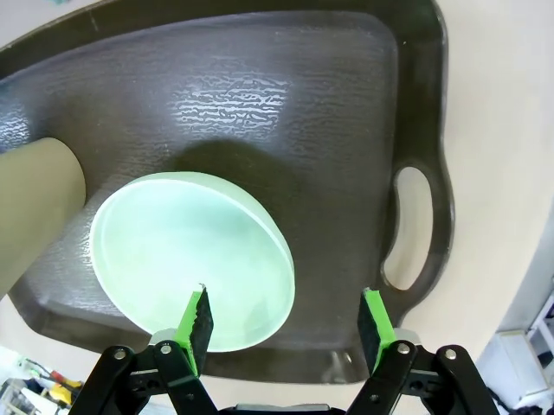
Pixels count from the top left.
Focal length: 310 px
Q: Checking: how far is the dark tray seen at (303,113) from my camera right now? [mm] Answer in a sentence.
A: The camera is separated from the dark tray seen at (303,113) by 164 mm.
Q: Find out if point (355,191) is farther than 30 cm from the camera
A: no
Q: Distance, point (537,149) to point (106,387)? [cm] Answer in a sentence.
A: The Euclidean distance from point (537,149) to point (106,387) measures 26.0 cm.
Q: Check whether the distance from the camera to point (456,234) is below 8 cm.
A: no
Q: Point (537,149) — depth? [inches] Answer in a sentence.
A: Point (537,149) sits 6.2 in from the camera.
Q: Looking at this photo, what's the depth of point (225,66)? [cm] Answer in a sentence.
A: Point (225,66) lies at roughly 15.4 cm from the camera.
